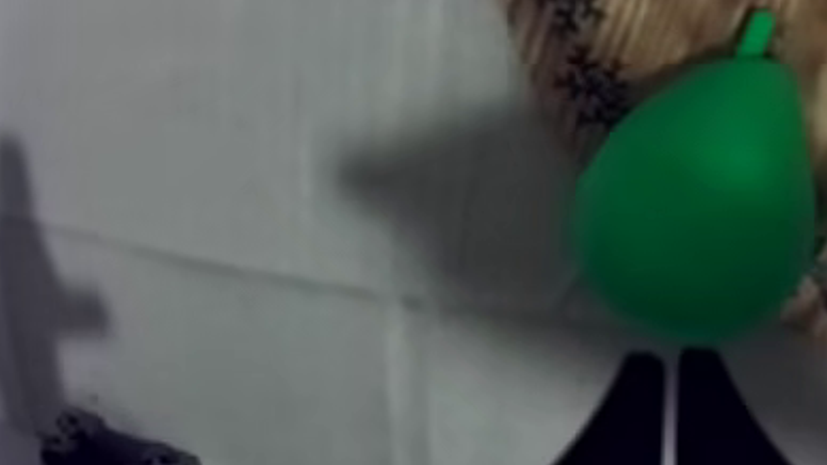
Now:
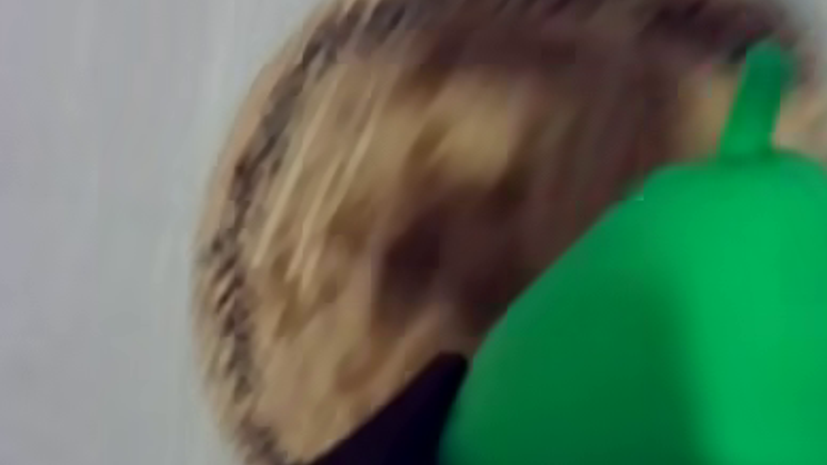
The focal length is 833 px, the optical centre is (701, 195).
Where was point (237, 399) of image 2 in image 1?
[559, 49]
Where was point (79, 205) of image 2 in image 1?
out of view
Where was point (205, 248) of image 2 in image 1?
out of view
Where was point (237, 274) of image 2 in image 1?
out of view
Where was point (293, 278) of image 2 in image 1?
out of view
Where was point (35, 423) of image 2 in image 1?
[201, 175]
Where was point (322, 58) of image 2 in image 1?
out of view
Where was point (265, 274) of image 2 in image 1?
out of view
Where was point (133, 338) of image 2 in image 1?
out of view
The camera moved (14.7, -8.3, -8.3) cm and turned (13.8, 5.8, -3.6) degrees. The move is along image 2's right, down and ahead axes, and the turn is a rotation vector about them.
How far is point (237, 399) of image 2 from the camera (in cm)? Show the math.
Same point in image 1: (559, 49)
Lens distortion: too large to triangulate
Depth ≈ 33.4 cm
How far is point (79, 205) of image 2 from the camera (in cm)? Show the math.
Same point in image 1: out of view, so can't triangulate
Depth ≈ 33.7 cm
